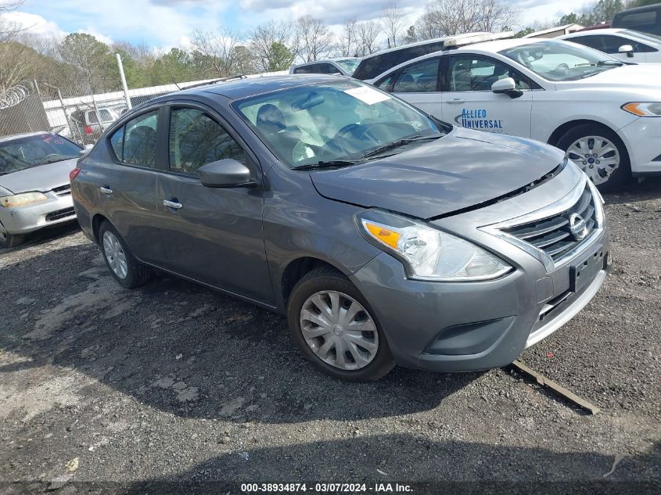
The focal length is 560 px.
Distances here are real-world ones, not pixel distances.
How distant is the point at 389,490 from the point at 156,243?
9.33ft

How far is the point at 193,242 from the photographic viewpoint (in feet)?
13.2

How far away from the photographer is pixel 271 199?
337cm

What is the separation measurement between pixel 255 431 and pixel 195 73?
1537 inches

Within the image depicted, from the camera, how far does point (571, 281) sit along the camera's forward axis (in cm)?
287

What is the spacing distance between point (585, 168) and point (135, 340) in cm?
480

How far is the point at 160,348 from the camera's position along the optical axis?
13.6 ft

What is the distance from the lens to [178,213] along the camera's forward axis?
4062mm

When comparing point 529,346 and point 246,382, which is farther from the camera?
point 246,382

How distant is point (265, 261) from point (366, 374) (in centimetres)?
92

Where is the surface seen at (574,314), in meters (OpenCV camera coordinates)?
(1.31, 0.36, 3.02)

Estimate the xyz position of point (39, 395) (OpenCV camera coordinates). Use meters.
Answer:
(-1.96, 1.00, 3.81)

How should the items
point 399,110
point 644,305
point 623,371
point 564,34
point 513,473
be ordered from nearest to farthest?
1. point 513,473
2. point 623,371
3. point 644,305
4. point 399,110
5. point 564,34

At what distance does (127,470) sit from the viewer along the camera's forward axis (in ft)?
9.49

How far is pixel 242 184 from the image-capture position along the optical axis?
3410 millimetres

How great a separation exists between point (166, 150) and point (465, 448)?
2.98 m

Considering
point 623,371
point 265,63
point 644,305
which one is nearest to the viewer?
point 623,371

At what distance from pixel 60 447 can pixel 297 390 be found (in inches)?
53.9

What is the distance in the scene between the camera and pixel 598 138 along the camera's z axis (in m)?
5.88

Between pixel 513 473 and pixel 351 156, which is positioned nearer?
pixel 513 473

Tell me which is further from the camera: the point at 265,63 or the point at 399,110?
the point at 265,63

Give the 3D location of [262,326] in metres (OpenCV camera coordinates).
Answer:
(-0.51, 0.59, 4.19)

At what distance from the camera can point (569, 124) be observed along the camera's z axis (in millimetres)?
6117
